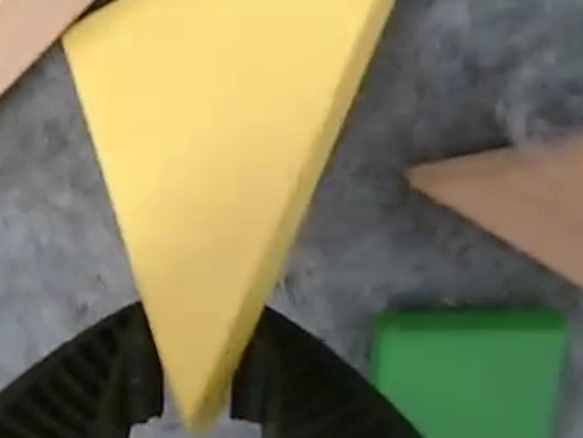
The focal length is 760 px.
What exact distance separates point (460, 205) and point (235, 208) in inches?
2.04

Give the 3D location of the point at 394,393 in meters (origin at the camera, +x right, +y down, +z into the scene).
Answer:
(0.020, 0.034, 0.153)

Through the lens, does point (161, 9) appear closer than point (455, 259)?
Yes

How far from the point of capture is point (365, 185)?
14.6cm

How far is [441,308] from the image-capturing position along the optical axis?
0.518ft

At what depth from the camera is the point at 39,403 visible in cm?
9.8

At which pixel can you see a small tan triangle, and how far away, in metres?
(536, 205), 0.142 metres

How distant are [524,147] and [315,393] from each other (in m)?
0.07

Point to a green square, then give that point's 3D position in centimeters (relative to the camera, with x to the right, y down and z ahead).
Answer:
[468,377], at (3.4, 3.1, 15.3)

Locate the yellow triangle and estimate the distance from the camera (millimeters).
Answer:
(245,112), 110 millimeters

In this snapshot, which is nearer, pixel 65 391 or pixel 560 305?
pixel 65 391

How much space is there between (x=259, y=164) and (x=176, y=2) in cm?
3.0

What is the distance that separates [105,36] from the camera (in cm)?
12.1

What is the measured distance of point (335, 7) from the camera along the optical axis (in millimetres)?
110

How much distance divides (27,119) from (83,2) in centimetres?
2.5

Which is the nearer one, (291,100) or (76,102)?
(291,100)

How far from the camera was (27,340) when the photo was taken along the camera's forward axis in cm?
15.4

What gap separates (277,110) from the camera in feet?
0.36

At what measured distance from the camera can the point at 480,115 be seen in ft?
0.47

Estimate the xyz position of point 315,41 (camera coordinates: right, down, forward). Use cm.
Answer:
(0.3, -2.6, 11.0)
